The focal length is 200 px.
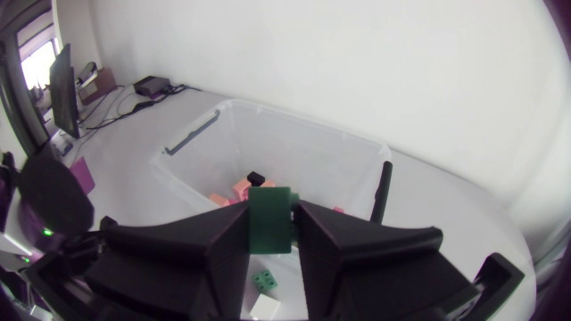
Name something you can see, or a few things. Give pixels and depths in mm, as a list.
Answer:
- green brick (269,209): 90 mm

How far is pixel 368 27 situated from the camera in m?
0.365

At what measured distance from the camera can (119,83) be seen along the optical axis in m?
1.452

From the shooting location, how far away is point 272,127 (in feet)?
1.069

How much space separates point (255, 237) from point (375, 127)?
51.7 cm

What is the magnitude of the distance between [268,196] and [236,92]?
0.681 meters

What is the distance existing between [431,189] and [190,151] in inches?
20.99

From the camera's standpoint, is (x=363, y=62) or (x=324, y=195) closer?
(x=324, y=195)

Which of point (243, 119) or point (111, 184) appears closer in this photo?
point (243, 119)

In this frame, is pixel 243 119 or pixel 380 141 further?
pixel 380 141

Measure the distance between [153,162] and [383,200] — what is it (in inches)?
10.92

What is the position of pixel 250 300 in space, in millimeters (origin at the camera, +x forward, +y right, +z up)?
(250, -42, -233)

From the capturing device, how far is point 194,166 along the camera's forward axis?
0.315m

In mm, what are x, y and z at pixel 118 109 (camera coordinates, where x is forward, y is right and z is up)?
(765, -789, 204)

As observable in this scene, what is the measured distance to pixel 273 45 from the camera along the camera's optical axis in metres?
0.524

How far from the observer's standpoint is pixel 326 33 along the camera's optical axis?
1.402 ft

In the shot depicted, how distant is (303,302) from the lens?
0.806ft

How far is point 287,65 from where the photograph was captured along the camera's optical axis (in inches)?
21.40
